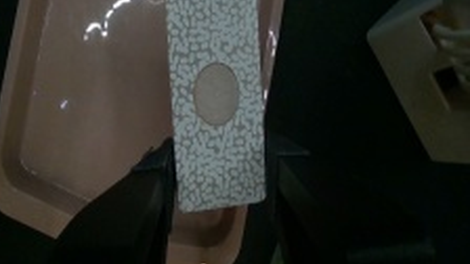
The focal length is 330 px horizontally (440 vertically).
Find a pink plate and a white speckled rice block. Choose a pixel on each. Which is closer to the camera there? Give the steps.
Pink plate: pixel (82, 99), depth ≈ 20.9 cm
White speckled rice block: pixel (212, 86), depth ≈ 12.6 cm
Depths: 12.6 < 20.9
Closer: white speckled rice block
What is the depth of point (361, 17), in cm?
21.7
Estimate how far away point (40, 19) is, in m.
0.208
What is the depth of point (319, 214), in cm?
8.5
